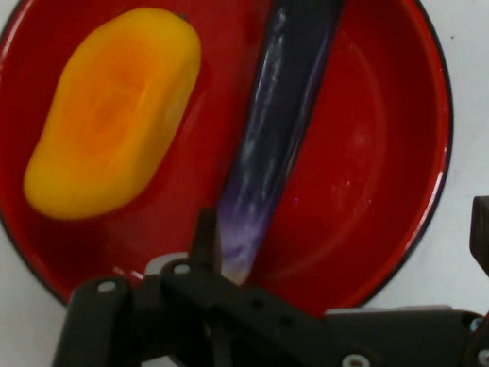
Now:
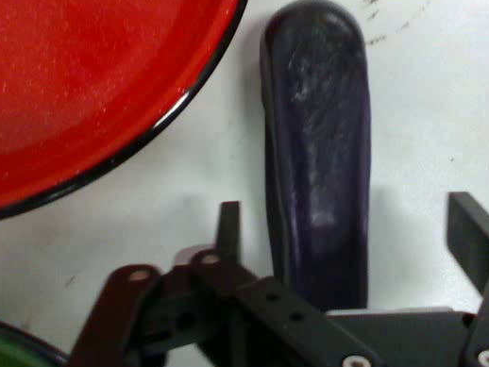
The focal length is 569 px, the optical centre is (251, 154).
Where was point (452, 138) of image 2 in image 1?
out of view
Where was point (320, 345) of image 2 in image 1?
on the gripper
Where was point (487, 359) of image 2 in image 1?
on the gripper
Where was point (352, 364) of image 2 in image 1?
on the gripper
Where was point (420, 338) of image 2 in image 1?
on the gripper
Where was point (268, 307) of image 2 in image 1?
on the gripper
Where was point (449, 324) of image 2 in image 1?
on the gripper
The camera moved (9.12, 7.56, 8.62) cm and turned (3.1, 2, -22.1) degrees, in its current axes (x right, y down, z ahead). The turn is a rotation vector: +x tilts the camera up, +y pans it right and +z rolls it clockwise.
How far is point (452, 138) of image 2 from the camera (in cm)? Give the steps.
In image 1: out of view, so can't triangulate
Depth by eye: about 22.5 cm
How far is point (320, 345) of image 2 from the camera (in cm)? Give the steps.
In image 1: it moves with the camera, so can't triangulate
Depth by eye: about 9.8 cm
